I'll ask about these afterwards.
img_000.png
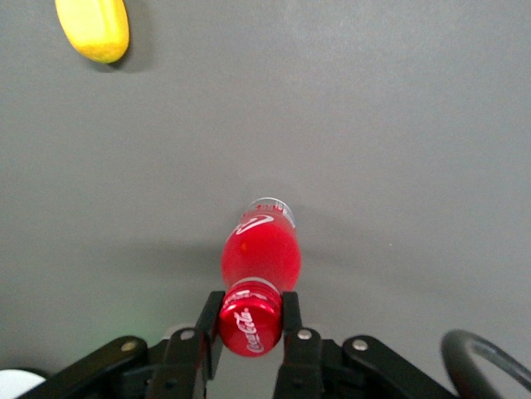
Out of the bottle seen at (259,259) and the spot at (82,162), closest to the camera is the bottle seen at (259,259).
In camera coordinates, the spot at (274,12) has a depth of 30.3 centimetres.
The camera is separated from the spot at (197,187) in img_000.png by 34.3 centimetres.
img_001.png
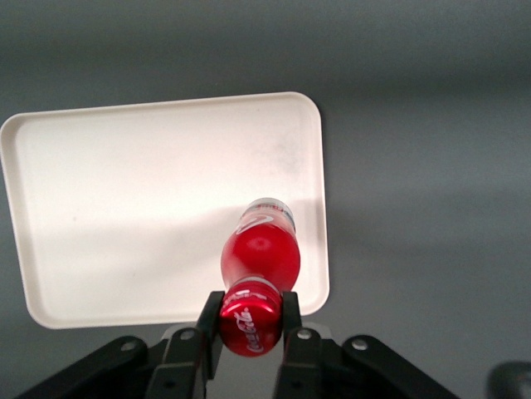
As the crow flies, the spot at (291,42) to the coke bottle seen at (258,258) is 28.4 centimetres.
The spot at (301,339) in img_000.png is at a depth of 10.5 centimetres.
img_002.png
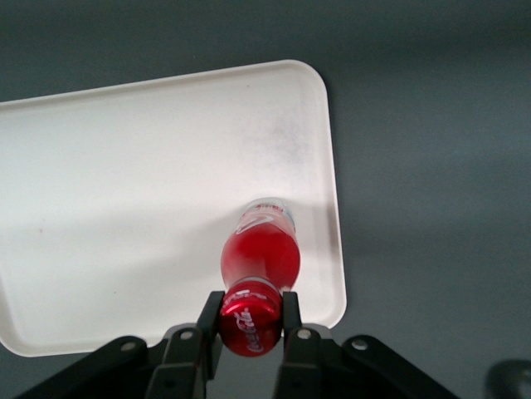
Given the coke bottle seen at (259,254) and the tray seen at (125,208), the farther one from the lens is the tray.
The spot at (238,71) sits 29.2 centimetres from the camera.
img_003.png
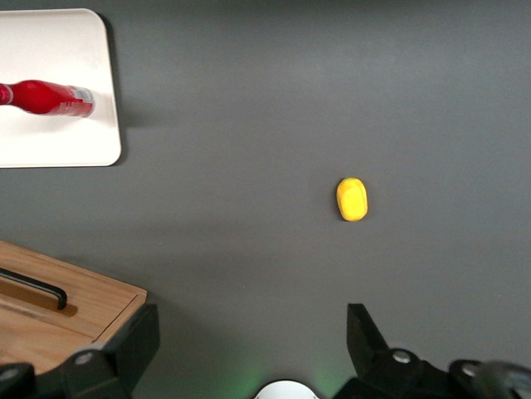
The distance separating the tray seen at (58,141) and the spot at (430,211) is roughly 71.4 centimetres.
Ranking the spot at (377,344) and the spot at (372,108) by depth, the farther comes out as the spot at (372,108).
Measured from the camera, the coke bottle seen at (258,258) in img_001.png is 17.9 centimetres away.
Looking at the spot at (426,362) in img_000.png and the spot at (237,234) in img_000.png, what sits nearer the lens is the spot at (237,234) in img_000.png.
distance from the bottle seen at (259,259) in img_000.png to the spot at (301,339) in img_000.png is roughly 7.2 centimetres
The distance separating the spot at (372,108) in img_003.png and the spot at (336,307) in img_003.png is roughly 39.7 centimetres.
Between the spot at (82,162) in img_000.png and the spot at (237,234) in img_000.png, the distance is 24.4 centimetres.
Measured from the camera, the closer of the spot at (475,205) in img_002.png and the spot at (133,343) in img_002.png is the spot at (133,343) in img_002.png.
